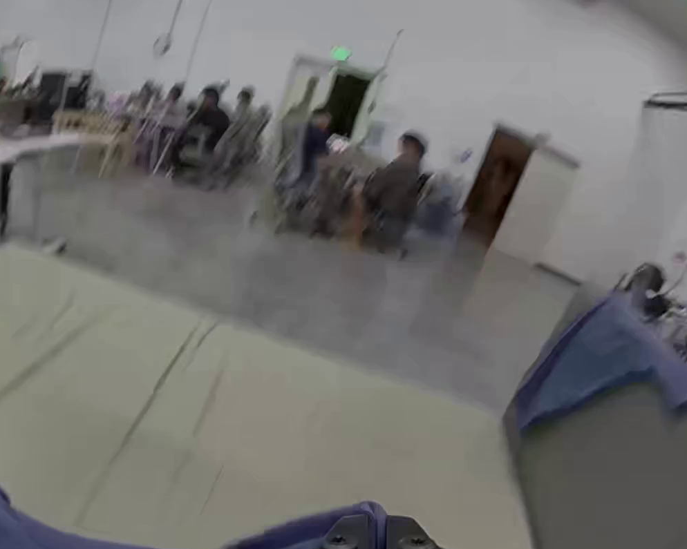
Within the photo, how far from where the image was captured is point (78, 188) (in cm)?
361.8

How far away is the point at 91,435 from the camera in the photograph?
2.124ft

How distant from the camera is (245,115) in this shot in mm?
4696

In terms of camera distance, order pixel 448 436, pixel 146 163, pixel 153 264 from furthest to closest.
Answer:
pixel 146 163 > pixel 153 264 > pixel 448 436

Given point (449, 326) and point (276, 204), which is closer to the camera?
point (449, 326)

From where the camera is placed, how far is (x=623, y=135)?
222.94 inches

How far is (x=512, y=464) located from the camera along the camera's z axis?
35.83 inches

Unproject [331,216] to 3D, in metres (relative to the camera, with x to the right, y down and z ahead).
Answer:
(-0.129, -0.606, 4.082)

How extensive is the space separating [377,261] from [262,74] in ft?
14.90

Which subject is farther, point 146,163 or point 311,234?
point 146,163

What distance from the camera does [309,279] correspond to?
308.5 cm

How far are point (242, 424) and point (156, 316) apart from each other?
1.596ft

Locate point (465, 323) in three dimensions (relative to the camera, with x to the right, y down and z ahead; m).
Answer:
(1.046, 0.404, 3.246)

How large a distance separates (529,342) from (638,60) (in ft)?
19.99

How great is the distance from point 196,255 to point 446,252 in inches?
138.77

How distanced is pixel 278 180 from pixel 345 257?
986 millimetres

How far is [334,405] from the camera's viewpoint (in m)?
0.96

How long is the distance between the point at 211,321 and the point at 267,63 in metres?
6.51

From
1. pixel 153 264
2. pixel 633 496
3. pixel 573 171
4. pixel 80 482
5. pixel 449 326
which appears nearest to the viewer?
pixel 633 496

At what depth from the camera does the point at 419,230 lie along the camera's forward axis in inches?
234.16

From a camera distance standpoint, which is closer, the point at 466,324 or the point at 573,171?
the point at 466,324

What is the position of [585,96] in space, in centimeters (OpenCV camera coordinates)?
(403.8, -330.4, 560.8)

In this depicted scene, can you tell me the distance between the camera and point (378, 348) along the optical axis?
240.4 cm
